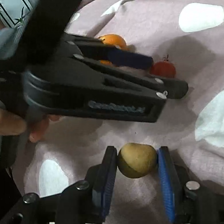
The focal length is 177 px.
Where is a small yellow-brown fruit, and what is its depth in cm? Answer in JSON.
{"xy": [137, 161], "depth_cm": 10.9}
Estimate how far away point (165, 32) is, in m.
0.240
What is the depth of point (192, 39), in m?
0.208
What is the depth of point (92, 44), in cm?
15.9
